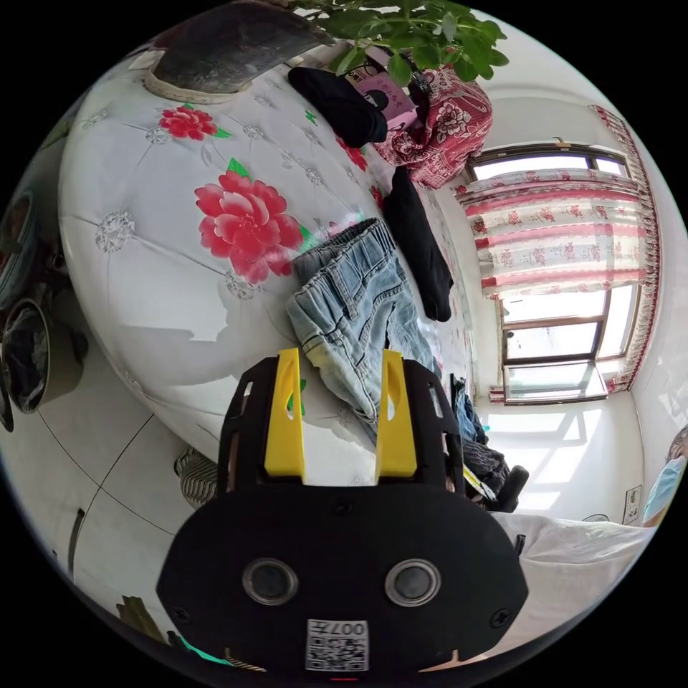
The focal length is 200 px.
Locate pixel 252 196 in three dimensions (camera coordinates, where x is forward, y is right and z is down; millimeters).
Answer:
(157, -96, -157)

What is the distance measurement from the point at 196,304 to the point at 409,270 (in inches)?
20.01

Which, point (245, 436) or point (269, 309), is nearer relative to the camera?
point (245, 436)

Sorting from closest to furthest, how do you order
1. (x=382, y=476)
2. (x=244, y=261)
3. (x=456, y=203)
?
(x=382, y=476) → (x=244, y=261) → (x=456, y=203)

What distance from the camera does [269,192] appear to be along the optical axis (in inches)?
6.81

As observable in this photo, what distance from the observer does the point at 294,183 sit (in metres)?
0.202

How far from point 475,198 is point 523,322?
5.034ft

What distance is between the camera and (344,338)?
0.591ft

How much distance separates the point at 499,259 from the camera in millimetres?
1320

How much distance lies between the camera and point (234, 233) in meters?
0.143

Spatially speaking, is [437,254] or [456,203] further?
[456,203]

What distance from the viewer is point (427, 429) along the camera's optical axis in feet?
0.241

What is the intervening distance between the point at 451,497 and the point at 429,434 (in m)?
0.028

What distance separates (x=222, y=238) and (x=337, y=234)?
0.173 metres

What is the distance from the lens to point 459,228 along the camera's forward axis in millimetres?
1355

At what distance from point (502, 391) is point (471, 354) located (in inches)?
29.72

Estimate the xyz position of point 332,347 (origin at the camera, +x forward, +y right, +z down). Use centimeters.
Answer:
(16.7, -1.1, -0.2)

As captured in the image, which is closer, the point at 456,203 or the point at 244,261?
the point at 244,261

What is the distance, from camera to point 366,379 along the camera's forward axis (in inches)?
7.69

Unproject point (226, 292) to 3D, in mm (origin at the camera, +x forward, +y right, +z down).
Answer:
(138, -94, -45)

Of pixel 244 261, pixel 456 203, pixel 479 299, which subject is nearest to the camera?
pixel 244 261

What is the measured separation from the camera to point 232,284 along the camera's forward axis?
0.466 feet

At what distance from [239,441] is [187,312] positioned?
0.104 m
